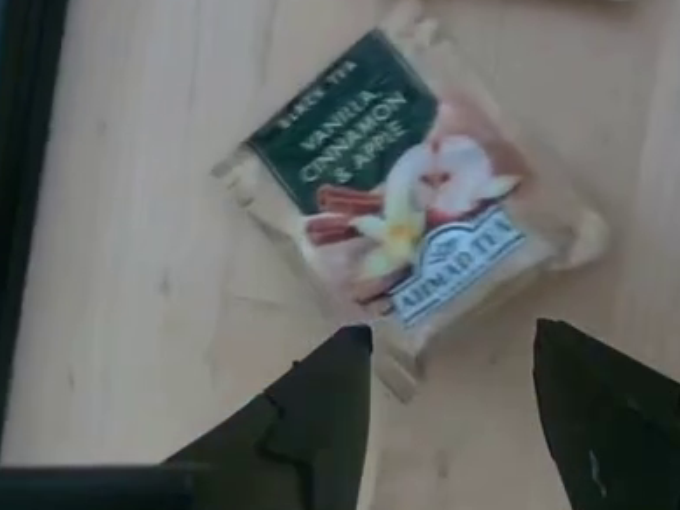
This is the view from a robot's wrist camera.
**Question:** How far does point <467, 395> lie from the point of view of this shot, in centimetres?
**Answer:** 13 centimetres

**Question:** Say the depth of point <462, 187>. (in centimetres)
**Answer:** 13 centimetres

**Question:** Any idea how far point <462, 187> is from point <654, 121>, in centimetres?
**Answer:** 4 centimetres

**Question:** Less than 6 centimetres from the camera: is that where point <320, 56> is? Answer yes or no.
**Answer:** no

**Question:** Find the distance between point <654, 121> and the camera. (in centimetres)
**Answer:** 12 centimetres

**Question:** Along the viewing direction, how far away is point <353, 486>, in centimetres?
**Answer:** 9 centimetres

